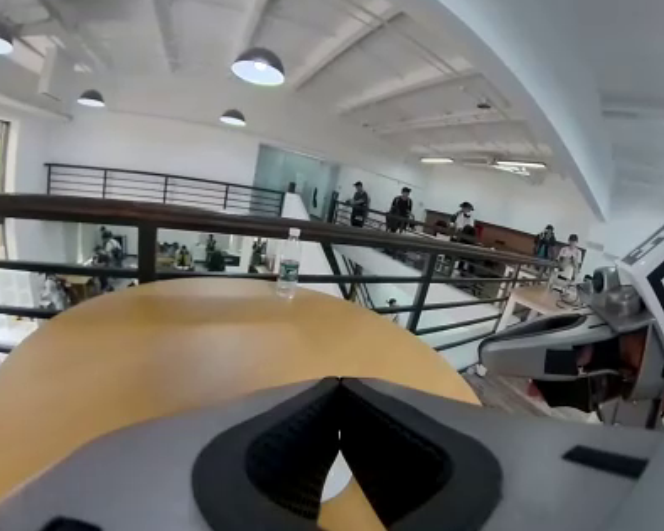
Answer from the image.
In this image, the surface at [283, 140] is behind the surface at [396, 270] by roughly 4.4 ft.
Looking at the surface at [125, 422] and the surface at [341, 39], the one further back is the surface at [341, 39].
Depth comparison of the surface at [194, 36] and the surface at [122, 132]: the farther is the surface at [122, 132].
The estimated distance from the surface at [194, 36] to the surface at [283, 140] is 10.2 ft.
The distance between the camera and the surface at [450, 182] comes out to 21.0 ft.
